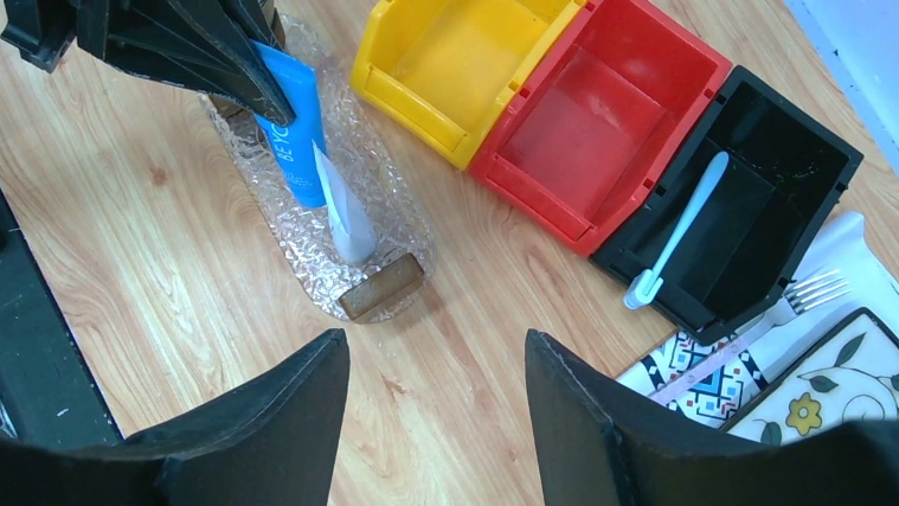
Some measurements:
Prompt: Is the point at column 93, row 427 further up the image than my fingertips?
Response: no

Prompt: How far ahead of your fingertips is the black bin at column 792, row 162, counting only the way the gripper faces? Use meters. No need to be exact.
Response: 0.27 m

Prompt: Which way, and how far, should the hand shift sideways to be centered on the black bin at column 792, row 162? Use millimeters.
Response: right: 304 mm

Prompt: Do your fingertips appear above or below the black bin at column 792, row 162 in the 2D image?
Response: below

